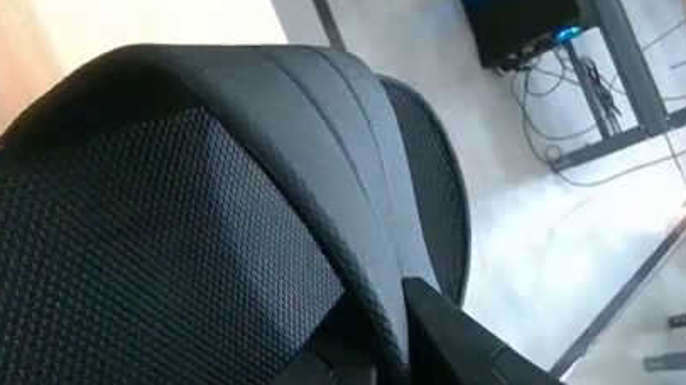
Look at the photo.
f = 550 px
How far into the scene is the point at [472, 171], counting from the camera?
90.5 inches

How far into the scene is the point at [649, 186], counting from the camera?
148.7 inches

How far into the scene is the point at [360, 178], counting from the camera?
3.8 inches

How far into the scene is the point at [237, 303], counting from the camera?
5.0 inches

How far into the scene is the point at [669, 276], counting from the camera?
133.7 inches

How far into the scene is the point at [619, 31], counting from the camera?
97.1 inches

